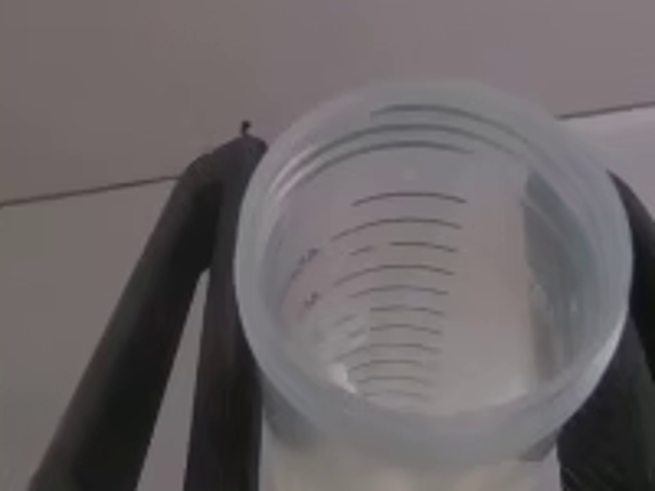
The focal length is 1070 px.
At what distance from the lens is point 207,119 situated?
3.763 ft

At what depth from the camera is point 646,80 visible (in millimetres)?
1099

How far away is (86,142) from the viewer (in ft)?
3.820

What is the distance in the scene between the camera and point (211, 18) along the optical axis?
1121 millimetres

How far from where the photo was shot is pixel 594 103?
1109mm

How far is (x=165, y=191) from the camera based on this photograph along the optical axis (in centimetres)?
117.1
